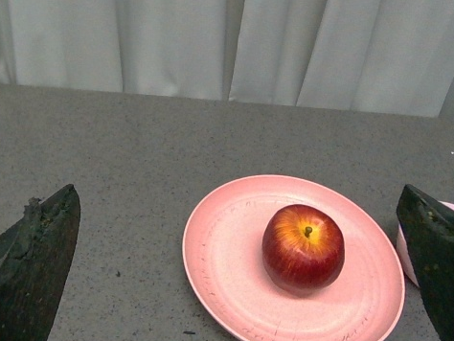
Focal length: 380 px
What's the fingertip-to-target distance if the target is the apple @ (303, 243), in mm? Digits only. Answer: 275
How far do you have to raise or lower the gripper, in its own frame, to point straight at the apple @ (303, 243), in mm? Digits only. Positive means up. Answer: -199
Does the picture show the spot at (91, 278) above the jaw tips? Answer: no
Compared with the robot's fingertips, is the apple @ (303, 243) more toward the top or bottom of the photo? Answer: bottom
